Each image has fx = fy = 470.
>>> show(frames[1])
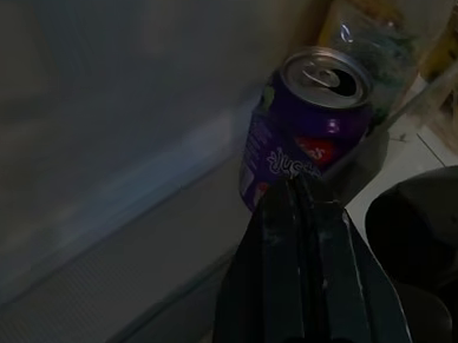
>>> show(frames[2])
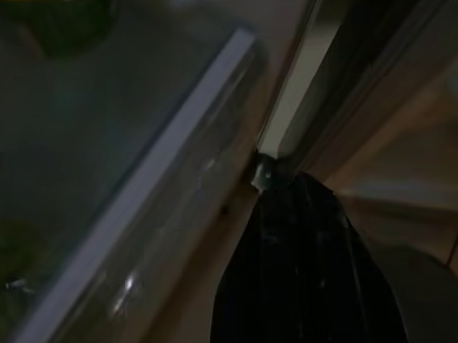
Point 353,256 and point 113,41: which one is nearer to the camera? Point 353,256.
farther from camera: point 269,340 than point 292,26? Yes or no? No.
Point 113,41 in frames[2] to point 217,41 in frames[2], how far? 0.056 m.
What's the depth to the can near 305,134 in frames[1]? 0.240 m.
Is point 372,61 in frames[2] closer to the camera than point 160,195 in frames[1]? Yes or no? Yes.
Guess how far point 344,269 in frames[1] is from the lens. 0.076 m.
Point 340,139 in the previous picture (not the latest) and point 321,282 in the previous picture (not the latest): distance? 0.175 m.
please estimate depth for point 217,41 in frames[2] 0.259 m.
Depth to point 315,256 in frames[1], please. 0.078 m.
